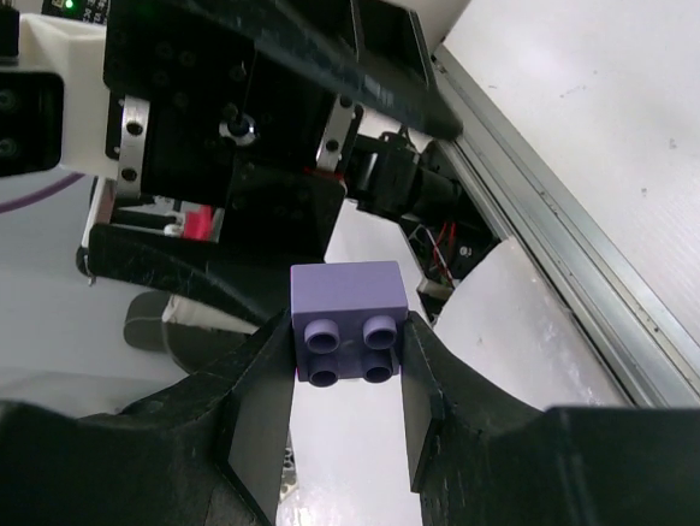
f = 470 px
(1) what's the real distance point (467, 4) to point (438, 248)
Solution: about 364 millimeters
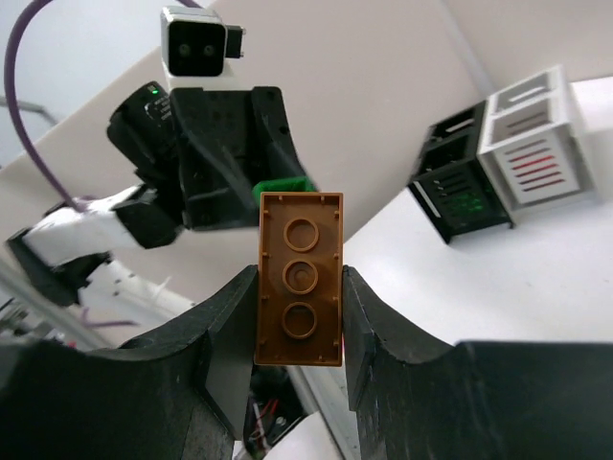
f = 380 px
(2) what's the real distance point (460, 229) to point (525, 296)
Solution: about 175 millimeters
